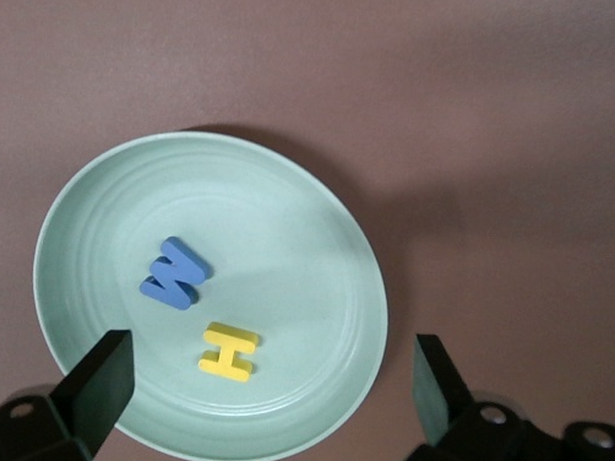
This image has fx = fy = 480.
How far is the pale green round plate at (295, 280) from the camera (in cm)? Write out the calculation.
True size ~ 19.5 cm
Opposite edges: (85, 167), (338, 425)
Size in the image = sqrt((338 - 85)**2 + (425 - 167)**2) = 361 px
Distance = focal length * true size / size in the image = 480 * 19.5 / 361 = 25.9 cm
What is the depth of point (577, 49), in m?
0.229
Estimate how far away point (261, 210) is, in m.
0.262
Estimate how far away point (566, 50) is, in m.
0.229
